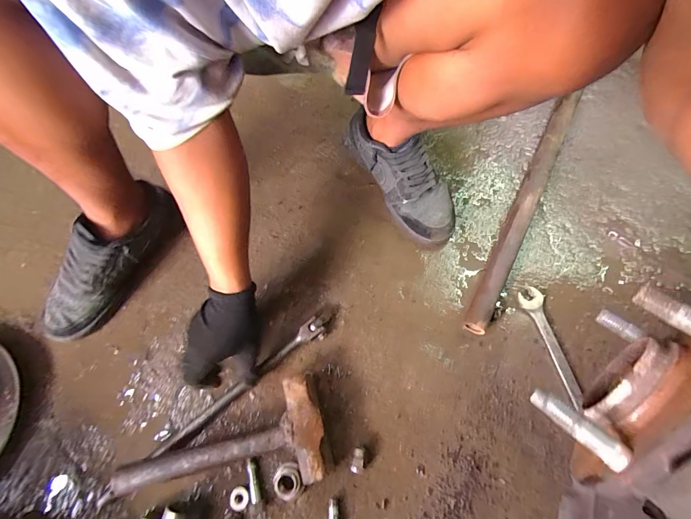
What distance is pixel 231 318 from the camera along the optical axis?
41.8 centimetres

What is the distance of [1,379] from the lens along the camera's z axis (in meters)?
0.49

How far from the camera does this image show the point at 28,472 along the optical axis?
446 millimetres

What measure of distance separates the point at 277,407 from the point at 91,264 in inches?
13.03

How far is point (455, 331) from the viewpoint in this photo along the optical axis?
0.51 m

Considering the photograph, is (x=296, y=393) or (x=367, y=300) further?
(x=367, y=300)

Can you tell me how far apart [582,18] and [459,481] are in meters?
0.49

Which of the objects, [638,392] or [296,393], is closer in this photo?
[638,392]

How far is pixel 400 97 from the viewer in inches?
14.40

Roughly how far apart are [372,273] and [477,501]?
331 millimetres

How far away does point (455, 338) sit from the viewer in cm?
50.8

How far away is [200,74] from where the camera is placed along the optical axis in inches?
11.30

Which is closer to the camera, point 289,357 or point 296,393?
point 296,393

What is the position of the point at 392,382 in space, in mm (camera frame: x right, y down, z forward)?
(67, 176, 486)

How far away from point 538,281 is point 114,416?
65.9 cm

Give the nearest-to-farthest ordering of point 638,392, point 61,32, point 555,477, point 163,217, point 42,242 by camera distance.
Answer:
point 638,392, point 61,32, point 555,477, point 163,217, point 42,242

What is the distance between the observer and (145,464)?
0.41m

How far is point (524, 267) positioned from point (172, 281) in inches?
22.42

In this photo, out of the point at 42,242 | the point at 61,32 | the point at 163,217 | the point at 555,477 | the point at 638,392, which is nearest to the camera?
the point at 638,392

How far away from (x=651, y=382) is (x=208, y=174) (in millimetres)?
387

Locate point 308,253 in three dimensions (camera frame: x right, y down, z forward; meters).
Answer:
(-0.062, -0.010, 0.565)

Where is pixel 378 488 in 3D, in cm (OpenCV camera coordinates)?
(4.2, 29.4, 43.5)

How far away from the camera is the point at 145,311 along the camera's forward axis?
53.5cm
